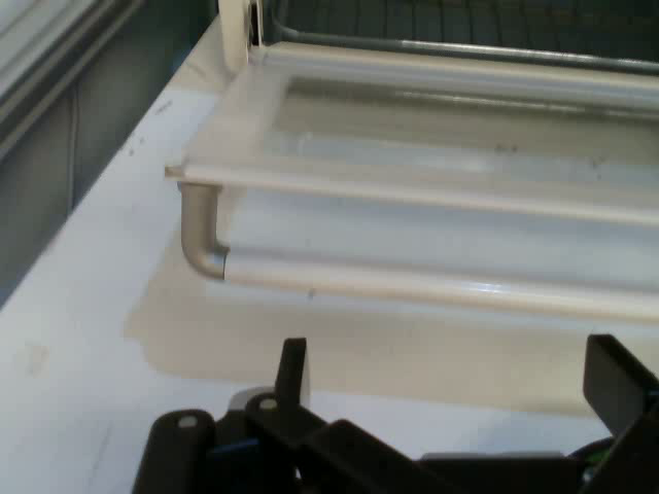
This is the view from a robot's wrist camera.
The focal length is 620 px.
Where along the depth axis is pixel column 416, row 130, counting from the camera? (in centimeters) A rough figure will do. Reply in plain English.

Around 48cm.

I'm checking: pixel column 65, row 390 further than 15cm from the camera?

yep

Judging by depth only, is pixel column 118, row 159 nearer to the viewer than pixel column 197, row 201?

nope

